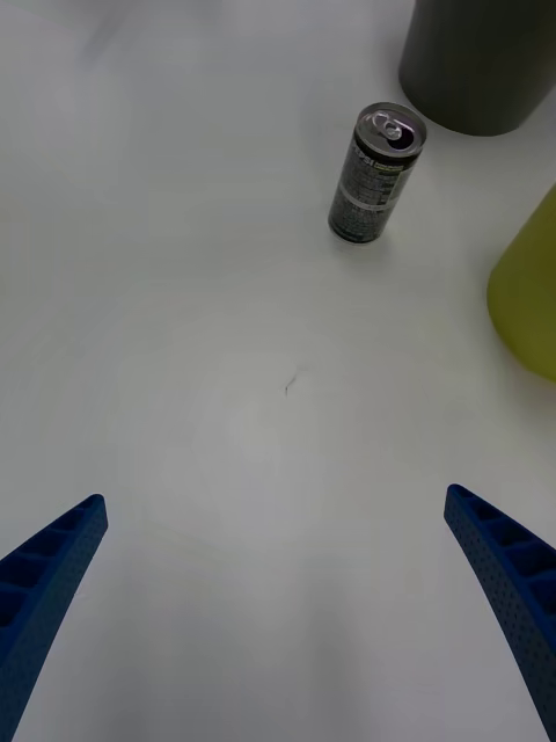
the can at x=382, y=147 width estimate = 4.8 cm
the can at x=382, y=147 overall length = 10.9 cm
